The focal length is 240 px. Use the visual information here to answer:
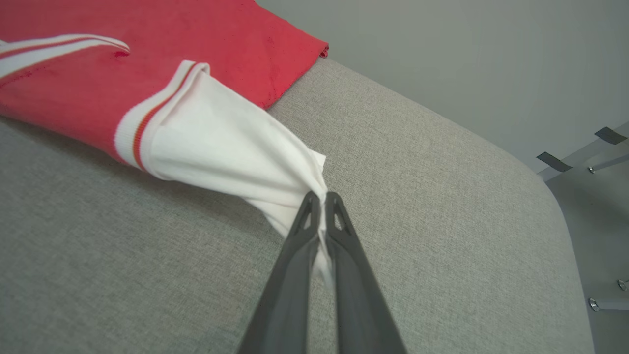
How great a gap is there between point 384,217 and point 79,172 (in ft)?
0.696

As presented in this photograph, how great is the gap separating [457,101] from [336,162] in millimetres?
390

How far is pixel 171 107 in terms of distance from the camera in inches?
5.15

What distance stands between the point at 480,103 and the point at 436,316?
0.434 meters

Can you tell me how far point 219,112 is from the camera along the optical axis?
0.437 feet

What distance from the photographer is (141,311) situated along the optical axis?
123 millimetres

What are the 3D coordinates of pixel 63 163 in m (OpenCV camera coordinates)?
(-0.160, -0.008, 0.147)

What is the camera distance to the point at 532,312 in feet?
0.629

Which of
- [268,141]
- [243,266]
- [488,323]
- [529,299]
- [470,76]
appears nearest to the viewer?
[268,141]

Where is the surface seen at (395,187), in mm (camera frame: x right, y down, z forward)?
(72, 10, 212)

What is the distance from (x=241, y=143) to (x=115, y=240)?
0.093 meters

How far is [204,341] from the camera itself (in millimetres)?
124

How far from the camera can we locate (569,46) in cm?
33.2

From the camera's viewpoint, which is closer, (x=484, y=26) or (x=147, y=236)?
(x=147, y=236)

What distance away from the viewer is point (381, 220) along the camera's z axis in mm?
190

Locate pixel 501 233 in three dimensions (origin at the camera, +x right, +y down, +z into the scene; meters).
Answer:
(0.178, 0.054, 0.224)

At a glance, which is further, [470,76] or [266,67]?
[470,76]

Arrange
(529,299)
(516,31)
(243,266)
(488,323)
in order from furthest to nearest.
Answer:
(516,31)
(529,299)
(488,323)
(243,266)

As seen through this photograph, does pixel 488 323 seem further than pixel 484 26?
No

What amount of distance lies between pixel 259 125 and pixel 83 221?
11.8cm

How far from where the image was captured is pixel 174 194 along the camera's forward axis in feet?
0.510

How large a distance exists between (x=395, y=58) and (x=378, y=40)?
0.048m

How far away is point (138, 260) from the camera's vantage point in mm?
133
